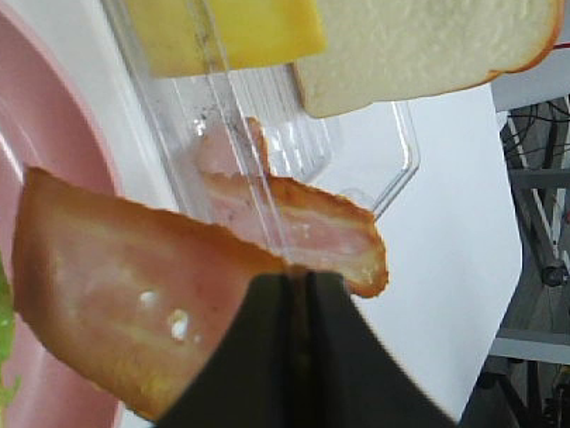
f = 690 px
> What is the Euclidean distance between the spot at (539, 303) and the spot at (335, 220)? I need it in inches. Round it. Digits only.
123
> So how far is the spot at (448, 275) from the spot at (451, 186)? I need it in inches. Round it. Digits only.
3
> If I drew a straight line from the spot at (155, 171) to the spot at (522, 214), how long would it be? I need it in inches. Round it. Digits only.
119
> depth of the spot at (214, 72)
I need it in inches. Round it. Digits only.
10
> Tell me the distance between the camera and the spot at (155, 171). I need it in inches. Round it. Digits only.
11
